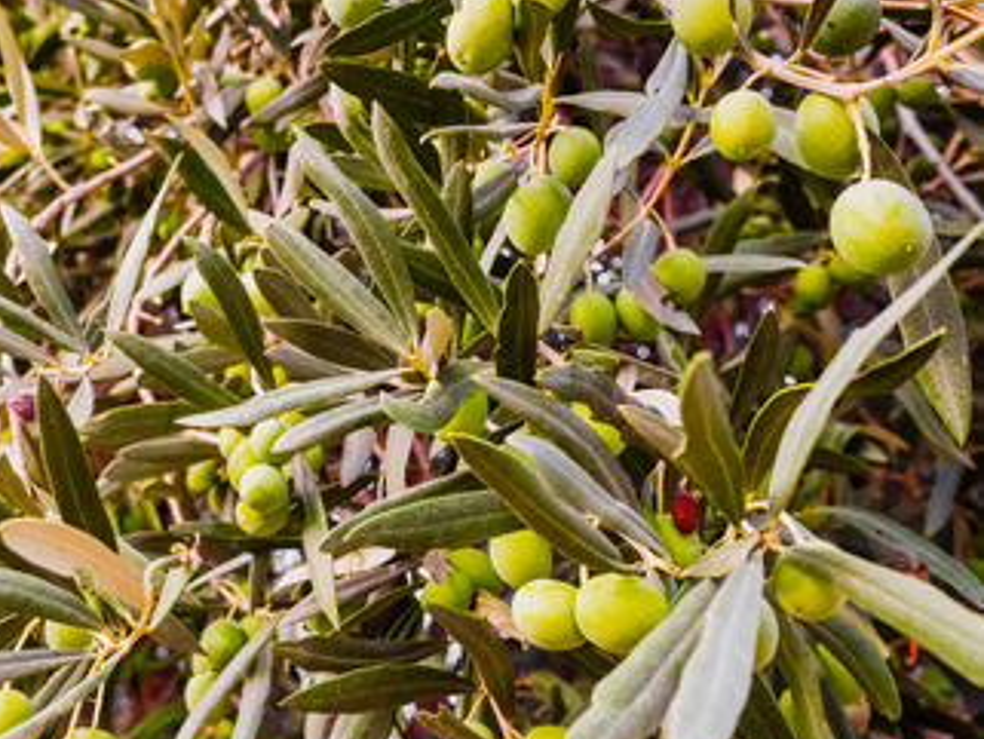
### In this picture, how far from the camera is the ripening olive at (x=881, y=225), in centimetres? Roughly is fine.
26

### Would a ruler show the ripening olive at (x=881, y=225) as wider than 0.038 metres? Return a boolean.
false

